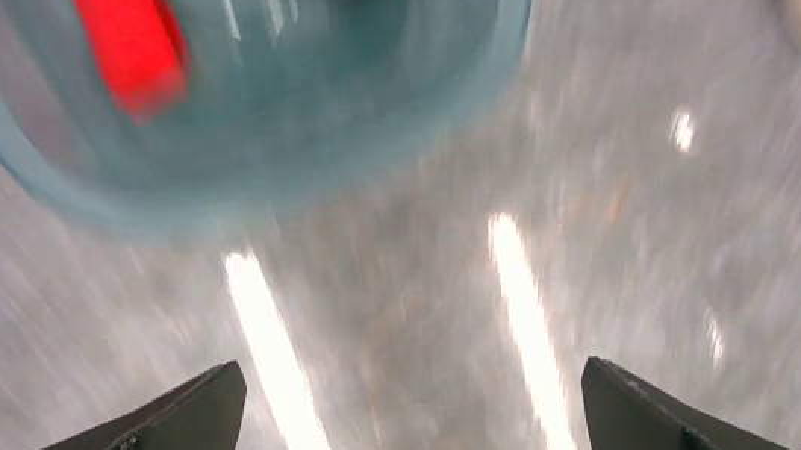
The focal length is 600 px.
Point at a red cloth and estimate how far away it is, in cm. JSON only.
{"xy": [135, 40], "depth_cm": 29.8}
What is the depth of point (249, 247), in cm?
34.6
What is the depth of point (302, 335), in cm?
35.9
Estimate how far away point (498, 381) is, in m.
0.39
